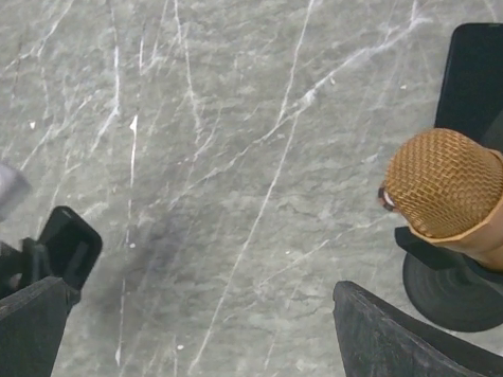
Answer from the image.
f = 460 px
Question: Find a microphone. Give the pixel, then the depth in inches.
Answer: (447,183), 7 inches

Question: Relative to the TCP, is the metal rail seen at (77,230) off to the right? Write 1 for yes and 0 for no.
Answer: Metal rail not visible

